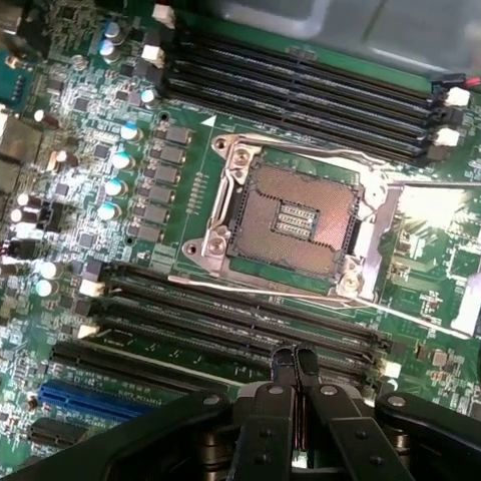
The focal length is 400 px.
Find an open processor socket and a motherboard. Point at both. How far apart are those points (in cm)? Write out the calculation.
Open processor socket: pixel (291, 215), depth ≈ 20.2 cm
Motherboard: pixel (65, 200), depth ≈ 20.2 cm
Difference in the image plane ≈ 11.6 cm
Depth difference = 20.2 - 20.2 = 0.0 cm
Distance = √(difference in the image plane² + depth difference²) = √(11.6² + 0.0²) = 11.6 cm
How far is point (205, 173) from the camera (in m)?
0.203
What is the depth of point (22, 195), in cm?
19.0
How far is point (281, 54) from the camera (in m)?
0.201
